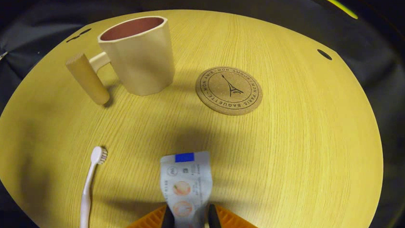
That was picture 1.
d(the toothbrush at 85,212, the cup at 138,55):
8 inches.
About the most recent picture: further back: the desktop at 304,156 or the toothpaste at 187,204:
The desktop.
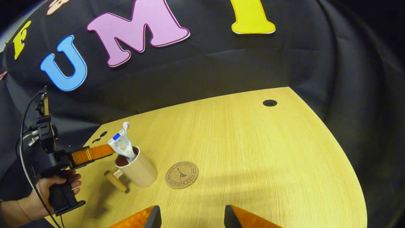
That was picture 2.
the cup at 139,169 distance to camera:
12 inches.
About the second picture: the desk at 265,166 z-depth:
12 inches.
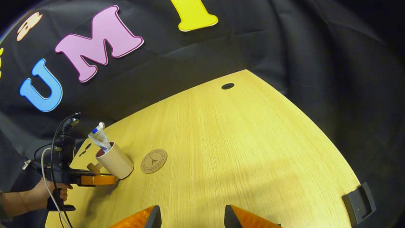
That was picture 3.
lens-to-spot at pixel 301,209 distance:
6 inches.
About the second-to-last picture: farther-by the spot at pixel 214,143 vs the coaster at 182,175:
3 inches.
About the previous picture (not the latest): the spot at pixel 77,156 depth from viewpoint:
9 inches.
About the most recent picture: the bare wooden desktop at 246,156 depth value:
11 inches.
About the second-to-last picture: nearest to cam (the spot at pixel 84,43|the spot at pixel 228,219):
The spot at pixel 228,219.
